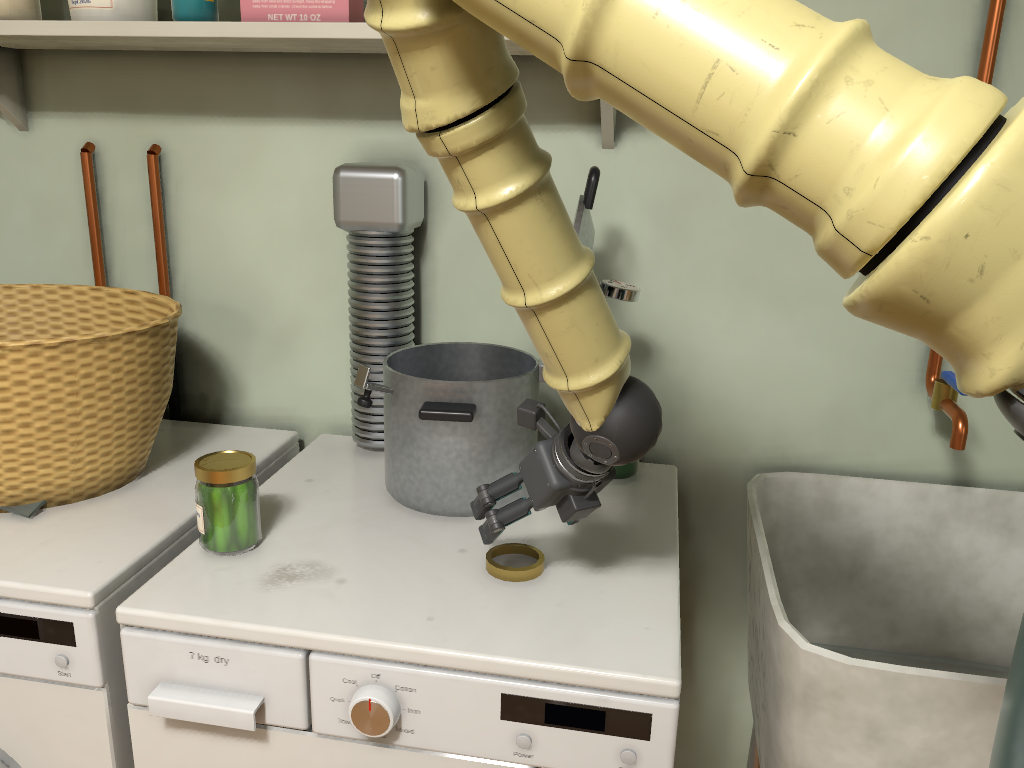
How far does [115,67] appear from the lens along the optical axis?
136.4 cm

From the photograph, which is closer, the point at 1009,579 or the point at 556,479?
the point at 556,479

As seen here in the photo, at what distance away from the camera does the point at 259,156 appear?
136.2cm

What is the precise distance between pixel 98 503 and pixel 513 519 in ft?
2.03

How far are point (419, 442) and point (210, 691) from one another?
0.39 m

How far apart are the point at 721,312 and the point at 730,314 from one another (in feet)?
0.05

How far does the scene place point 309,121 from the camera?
4.369 feet

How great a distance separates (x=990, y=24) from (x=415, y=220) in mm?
826

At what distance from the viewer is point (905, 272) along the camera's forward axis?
385 mm

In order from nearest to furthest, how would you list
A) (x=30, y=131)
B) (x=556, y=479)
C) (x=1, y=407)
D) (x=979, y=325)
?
(x=979, y=325) < (x=556, y=479) < (x=1, y=407) < (x=30, y=131)

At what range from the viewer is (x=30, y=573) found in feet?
3.18

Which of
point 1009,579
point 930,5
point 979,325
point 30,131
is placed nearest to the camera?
point 979,325

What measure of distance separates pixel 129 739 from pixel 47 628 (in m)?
0.18

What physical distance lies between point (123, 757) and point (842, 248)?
1.01 meters

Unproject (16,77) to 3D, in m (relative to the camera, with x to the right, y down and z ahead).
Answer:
(-0.812, -0.502, 1.385)

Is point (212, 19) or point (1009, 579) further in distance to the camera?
point (1009, 579)

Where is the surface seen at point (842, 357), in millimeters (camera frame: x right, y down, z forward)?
(503, -40, 1286)

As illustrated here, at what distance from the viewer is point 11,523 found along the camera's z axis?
1088 millimetres

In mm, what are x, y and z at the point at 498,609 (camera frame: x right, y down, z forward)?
(-15, 246, 922)

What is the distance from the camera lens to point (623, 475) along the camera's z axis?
4.195 ft

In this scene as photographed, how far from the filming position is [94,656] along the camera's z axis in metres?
0.95

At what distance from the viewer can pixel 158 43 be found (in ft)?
4.02
